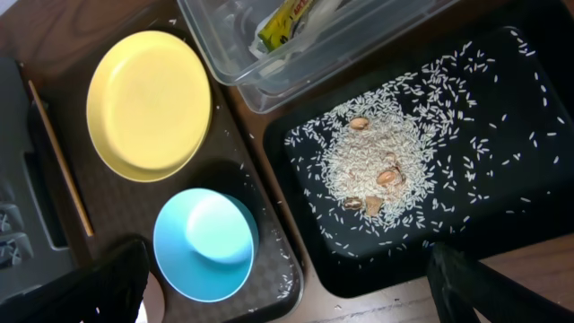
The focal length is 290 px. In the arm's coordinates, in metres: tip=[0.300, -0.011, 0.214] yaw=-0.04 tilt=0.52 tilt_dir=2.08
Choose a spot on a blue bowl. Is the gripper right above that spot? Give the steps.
Blue bowl: at (206, 236)
Spot straight below the gripper: (345, 196)
Gap right in the image ≈ -0.164 m
Gap up in the image ≈ -0.054 m
Image right, in the arm's axes = (cos(yaw), sin(yaw)) = (cos(-0.04), sin(-0.04)) = (0.999, -0.040)
Image up, in the arm's axes = (-sin(yaw), cos(yaw)) = (0.040, 0.999)
Move = gap right × image right + gap up × image up = -0.164 × (0.999, -0.040) + (-0.054) × (0.040, 0.999) = (-0.166, -0.047) m
New position = tip + move = (0.300, -0.011) + (-0.166, -0.047) = (0.134, -0.058) m
Length of the move = √((-0.166)² + (-0.047)²) = 0.173 m
Lined up (within 0.02 m)? 0.173 ≥ 0.02, so no
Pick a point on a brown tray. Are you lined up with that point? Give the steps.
Brown tray: at (124, 202)
Spot straight below the gripper: (345, 196)
Gap right in the image ≈ -0.291 m
Gap up in the image ≈ -0.019 m
Image right, in the arm's axes = (cos(yaw), sin(yaw)) = (cos(-0.04), sin(-0.04)) = (0.999, -0.040)
Image up, in the arm's axes = (-sin(yaw), cos(yaw)) = (0.040, 0.999)
Move = gap right × image right + gap up × image up = -0.291 × (0.999, -0.040) + (-0.019) × (0.040, 0.999) = (-0.291, -0.007) m
New position = tip + move = (0.300, -0.011) + (-0.291, -0.007) = (0.009, -0.018) m
Length of the move = √((-0.291)² + (-0.007)²) = 0.291 m
Lined up (within 0.02 m)? 0.291 ≥ 0.02, so no
